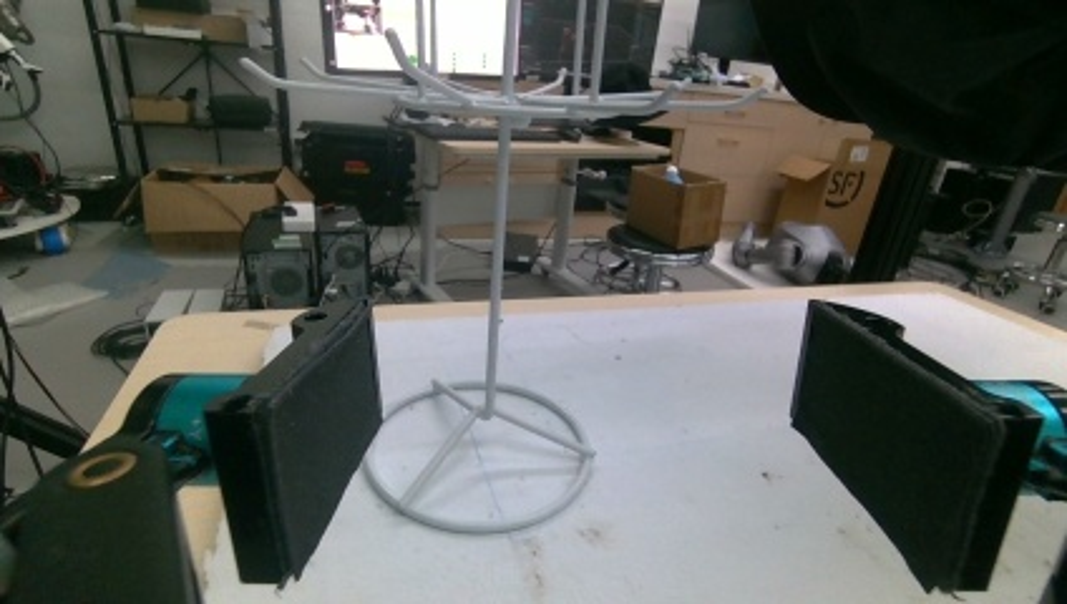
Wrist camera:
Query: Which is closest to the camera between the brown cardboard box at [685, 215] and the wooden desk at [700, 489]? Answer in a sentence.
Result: Comparing the brown cardboard box at [685, 215] with the wooden desk at [700, 489], the nearer to the camera is the wooden desk.
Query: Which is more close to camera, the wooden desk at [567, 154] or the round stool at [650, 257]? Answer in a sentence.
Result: Between the wooden desk at [567, 154] and the round stool at [650, 257], the one more in the foreground is the round stool.
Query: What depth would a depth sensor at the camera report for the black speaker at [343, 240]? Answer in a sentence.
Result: The black speaker at [343, 240] has a depth from the camera of 164.0 cm.
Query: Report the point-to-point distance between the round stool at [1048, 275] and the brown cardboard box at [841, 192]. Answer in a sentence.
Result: From the round stool at [1048, 275] to the brown cardboard box at [841, 192] it is 106.2 cm.
